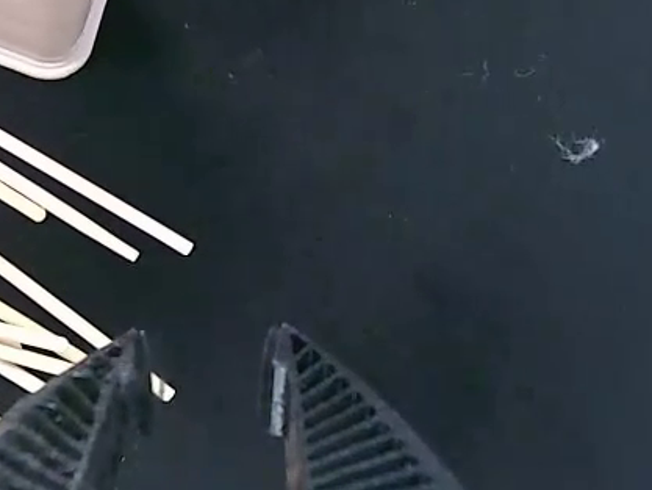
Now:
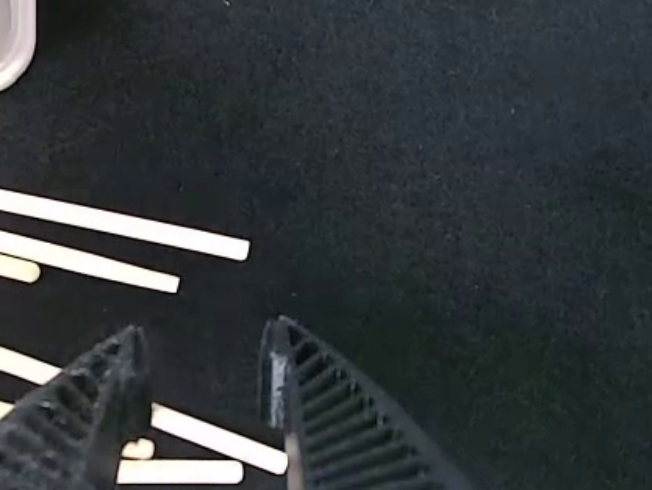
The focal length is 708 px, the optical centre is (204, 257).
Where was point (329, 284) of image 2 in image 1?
[235, 288]
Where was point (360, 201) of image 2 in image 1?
[273, 240]
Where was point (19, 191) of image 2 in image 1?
[46, 154]
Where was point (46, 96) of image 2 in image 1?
[86, 94]
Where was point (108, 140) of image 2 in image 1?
[120, 141]
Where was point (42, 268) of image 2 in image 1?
[48, 214]
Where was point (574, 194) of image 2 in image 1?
[407, 282]
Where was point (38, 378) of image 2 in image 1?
[23, 287]
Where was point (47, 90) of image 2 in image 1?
[88, 90]
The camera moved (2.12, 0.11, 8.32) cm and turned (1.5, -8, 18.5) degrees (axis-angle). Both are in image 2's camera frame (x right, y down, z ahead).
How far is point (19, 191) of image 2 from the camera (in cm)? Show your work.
In image 1: (46, 154)
Lens distortion: small
Without the rotation = (46, 154) rotated by (-1.5, 8, -18.5) degrees = (125, 213)
Shift in x = 125 - 19 = 106 px
Pixels from centre = 125 - 204 = -79 px
Depth = (focal length * move right - pixels from centre * move ahead) / shift = (708 * 2.12 - (-79) * 8.32) / 106 = (1500.96 - (-657.28)) / 106 = 2158.24 / 106 = 20.4 cm
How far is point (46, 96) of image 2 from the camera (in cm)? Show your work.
In image 1: (86, 94)
Lens distortion: small
Without the rotation = (86, 94) rotated by (-1.5, 8, -18.5) degrees = (143, 145)
Shift in x = 143 - 46 = 97 px
Pixels from centre = 143 - 204 = -61 px
Depth = (focal length * move right - pixels from centre * move ahead) / shift = (708 * 2.12 - (-61) * 8.32) / 97 = (1500.96 - (-507.52)) / 97 = 2008.48 / 97 = 20.7 cm
